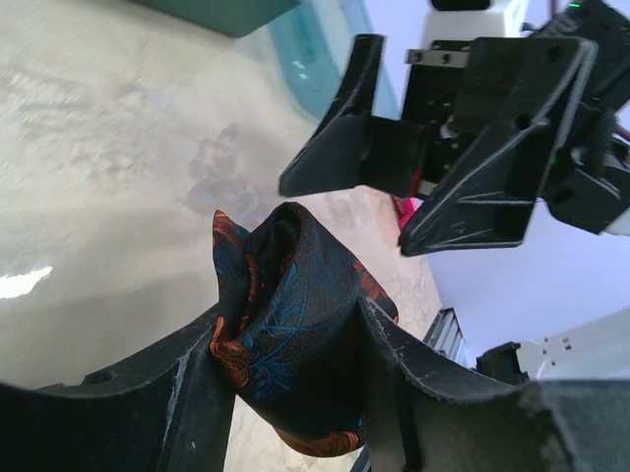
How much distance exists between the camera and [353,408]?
0.121 meters

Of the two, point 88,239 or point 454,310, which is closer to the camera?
point 88,239

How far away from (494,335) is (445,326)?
0.465 feet

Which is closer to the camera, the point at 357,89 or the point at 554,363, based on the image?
the point at 357,89

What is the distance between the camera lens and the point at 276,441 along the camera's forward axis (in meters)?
0.281

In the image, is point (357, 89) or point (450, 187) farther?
point (357, 89)

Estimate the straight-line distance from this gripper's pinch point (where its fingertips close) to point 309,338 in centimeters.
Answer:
3.7

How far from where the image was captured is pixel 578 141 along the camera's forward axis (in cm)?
26.1

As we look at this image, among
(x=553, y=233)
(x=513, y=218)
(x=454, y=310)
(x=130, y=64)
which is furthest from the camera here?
(x=454, y=310)

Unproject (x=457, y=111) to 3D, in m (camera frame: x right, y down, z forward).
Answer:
(0.078, -0.074, 0.221)

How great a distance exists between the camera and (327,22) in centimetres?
63.6

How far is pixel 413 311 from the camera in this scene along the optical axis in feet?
2.111

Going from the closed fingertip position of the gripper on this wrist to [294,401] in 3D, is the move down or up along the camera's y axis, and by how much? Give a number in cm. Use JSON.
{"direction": "down", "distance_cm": 2.2}

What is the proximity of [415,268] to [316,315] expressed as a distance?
0.639 m

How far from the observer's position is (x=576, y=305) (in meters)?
0.758

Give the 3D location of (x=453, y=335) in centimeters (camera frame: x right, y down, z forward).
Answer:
(28.1, 20.6, 81.4)

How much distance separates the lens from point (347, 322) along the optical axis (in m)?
0.123

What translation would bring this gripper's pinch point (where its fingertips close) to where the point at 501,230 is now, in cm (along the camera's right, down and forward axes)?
(10.5, -2.9, 5.6)

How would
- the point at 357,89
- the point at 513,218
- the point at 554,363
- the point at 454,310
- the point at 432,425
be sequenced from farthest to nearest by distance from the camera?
1. the point at 454,310
2. the point at 554,363
3. the point at 357,89
4. the point at 513,218
5. the point at 432,425

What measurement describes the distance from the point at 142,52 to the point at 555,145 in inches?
10.96

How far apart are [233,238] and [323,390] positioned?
0.061m

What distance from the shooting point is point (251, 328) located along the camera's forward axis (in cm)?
10.3

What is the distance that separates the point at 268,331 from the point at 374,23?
0.922 m

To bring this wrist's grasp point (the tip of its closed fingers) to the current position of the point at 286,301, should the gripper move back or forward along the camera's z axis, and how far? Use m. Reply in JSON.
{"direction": "back", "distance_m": 0.038}

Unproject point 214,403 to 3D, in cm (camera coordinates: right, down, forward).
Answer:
(-2.8, 4.3, 10.0)

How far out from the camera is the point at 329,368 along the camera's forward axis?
11.6 centimetres
